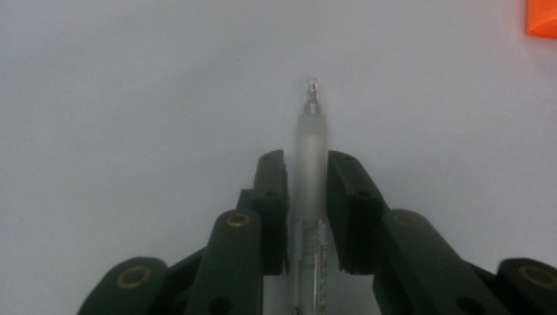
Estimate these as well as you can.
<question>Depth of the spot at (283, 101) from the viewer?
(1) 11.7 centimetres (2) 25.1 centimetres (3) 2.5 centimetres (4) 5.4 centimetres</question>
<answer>(1)</answer>
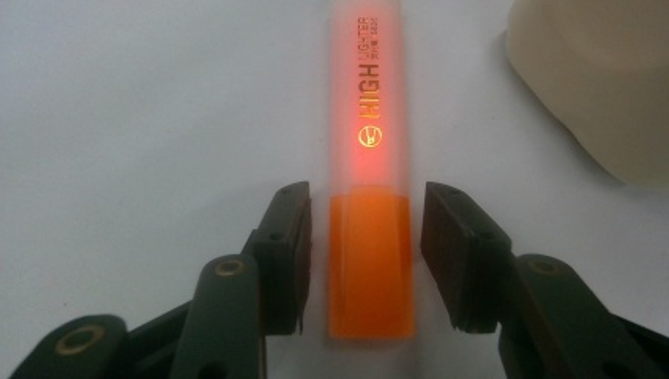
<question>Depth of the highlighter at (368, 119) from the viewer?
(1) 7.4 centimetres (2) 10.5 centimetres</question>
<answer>(2)</answer>
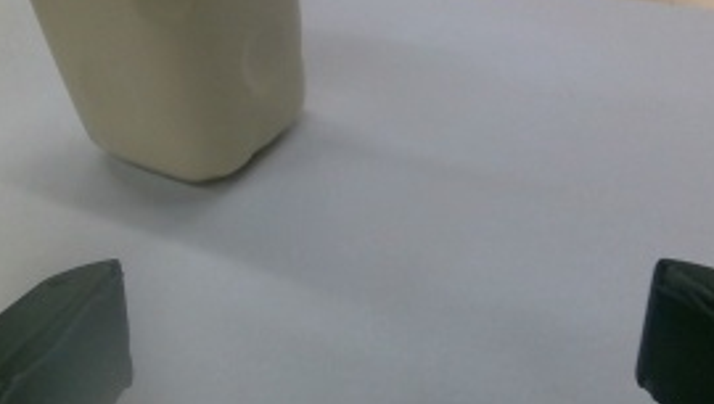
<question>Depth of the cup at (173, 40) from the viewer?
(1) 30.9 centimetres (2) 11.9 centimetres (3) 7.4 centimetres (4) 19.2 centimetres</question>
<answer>(4)</answer>
